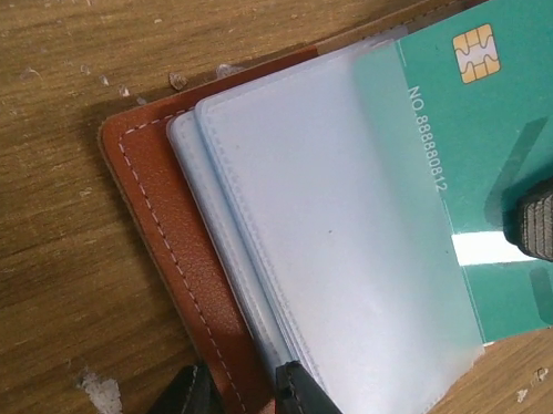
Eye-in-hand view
Prompt: Looking down the gripper's axis, how far ahead of the tips is the teal credit card near (507,121) in centimeters? Answer in a sentence.
Response: The axial distance from the jaws to the teal credit card near (507,121) is 3.1 centimetres.

Prompt: The gripper should point straight at the teal credit card near (507,121). How far must it move in each in-plane direction in centimeters? Answer in a sentence.
Response: The alignment correction needed for the teal credit card near (507,121) in the tool frame is 6.2 centimetres right and 5.3 centimetres up.

